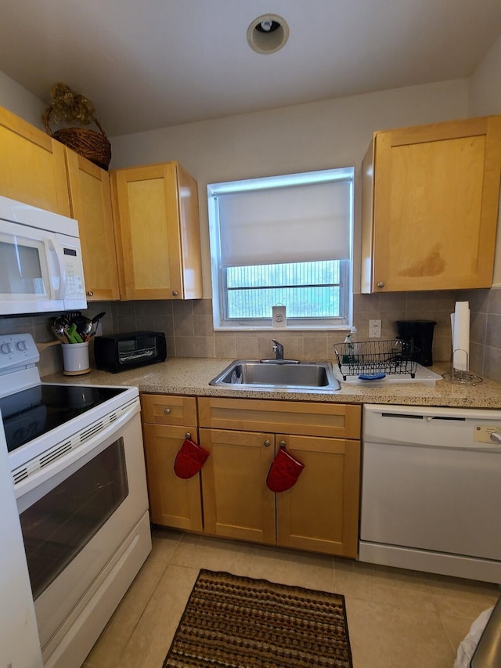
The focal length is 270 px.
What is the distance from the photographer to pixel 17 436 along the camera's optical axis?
0.91 m

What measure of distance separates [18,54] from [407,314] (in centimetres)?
251

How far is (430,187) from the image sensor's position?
4.49 ft

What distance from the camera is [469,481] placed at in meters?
1.19

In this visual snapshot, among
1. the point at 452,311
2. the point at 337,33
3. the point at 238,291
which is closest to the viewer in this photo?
the point at 337,33

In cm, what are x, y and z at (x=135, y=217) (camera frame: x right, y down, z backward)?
(-74, -74, -174)

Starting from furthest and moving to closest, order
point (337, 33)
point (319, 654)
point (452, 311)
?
1. point (452, 311)
2. point (337, 33)
3. point (319, 654)

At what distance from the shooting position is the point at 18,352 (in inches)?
56.2

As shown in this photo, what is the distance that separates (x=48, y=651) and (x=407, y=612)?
1.40 m

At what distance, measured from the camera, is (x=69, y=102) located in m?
1.53

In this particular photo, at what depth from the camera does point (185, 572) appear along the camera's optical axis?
1389 millimetres

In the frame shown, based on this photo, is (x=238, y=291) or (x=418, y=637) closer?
(x=418, y=637)

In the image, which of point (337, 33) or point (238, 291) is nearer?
point (337, 33)

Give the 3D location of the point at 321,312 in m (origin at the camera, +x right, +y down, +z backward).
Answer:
(0.52, -0.16, -2.00)

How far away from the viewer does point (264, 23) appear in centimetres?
124

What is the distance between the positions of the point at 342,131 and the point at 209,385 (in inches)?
68.9

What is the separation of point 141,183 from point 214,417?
1.49 m

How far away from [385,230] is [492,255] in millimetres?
522

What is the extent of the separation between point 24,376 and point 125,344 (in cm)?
52

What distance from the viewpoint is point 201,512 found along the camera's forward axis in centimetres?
151

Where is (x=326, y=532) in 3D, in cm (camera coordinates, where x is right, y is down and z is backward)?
(39, 101, -138)

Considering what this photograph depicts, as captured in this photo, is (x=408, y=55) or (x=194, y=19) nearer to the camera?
(x=194, y=19)

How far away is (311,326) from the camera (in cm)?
197
